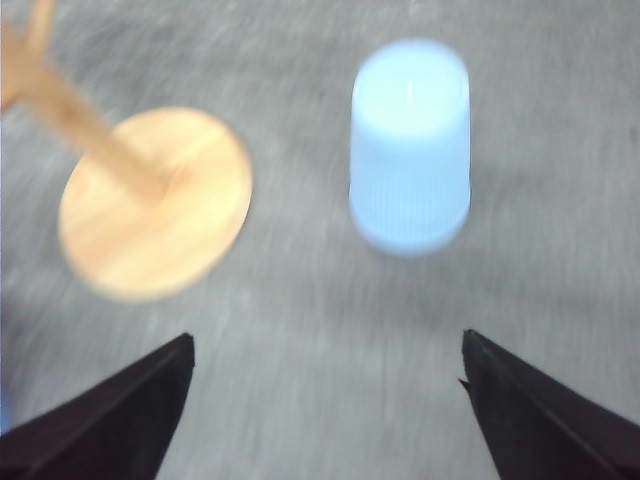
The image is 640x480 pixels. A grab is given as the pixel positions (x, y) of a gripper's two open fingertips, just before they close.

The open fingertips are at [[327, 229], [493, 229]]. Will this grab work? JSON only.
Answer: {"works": false, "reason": "misses"}

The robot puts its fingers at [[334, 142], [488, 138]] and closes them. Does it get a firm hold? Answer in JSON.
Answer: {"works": true}

